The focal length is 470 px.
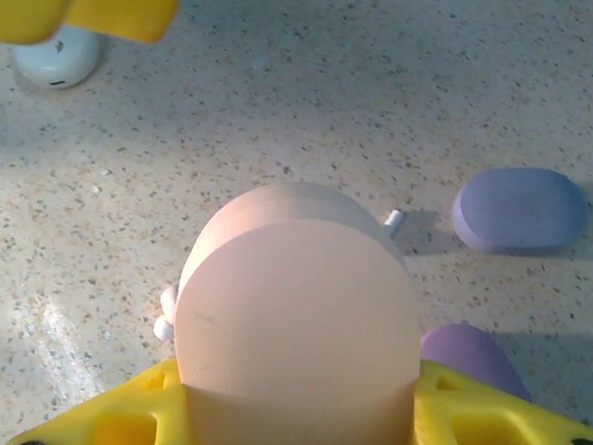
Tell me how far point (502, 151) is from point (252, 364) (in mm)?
229

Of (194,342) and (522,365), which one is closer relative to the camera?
(194,342)

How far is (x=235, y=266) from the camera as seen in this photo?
0.223ft

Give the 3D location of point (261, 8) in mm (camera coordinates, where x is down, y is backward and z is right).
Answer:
(-136, -296, -22)

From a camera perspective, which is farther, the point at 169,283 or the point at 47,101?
the point at 47,101

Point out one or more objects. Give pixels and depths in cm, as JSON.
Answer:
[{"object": "pink case", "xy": [295, 332], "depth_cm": 7.1}]

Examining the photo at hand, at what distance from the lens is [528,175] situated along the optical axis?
224mm

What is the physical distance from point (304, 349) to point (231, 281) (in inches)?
0.61

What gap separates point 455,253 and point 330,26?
15.8cm

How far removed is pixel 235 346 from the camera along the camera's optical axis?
71 millimetres

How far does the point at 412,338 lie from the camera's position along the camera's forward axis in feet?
0.237

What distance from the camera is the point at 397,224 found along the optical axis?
244 mm

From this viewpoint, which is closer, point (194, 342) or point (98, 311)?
point (194, 342)

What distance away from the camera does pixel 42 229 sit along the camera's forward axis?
259 millimetres

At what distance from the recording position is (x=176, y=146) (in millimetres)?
269

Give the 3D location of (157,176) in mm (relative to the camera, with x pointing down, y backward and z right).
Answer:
(-26, -264, -78)

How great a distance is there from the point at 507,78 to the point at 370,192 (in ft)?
0.355

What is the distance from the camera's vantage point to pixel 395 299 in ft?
0.231
